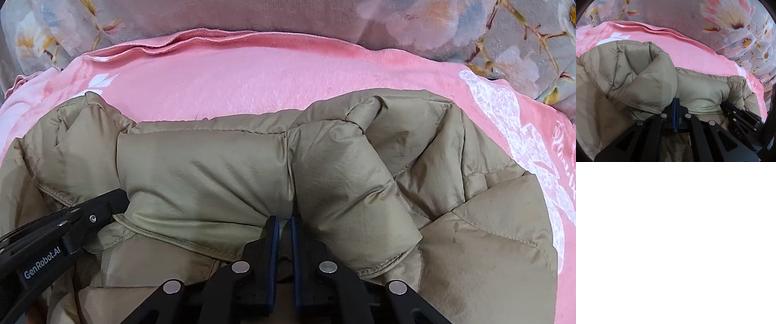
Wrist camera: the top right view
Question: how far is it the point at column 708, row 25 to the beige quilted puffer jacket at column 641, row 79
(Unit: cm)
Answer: 23.4 cm.

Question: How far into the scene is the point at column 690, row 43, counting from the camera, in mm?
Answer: 238 mm.

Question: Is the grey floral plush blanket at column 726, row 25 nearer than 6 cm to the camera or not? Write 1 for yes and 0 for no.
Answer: 0

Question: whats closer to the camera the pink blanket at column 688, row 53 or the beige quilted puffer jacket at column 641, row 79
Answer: The beige quilted puffer jacket.

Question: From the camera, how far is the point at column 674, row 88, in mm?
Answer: 101 mm.

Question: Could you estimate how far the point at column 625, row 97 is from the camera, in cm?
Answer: 7.2 cm.

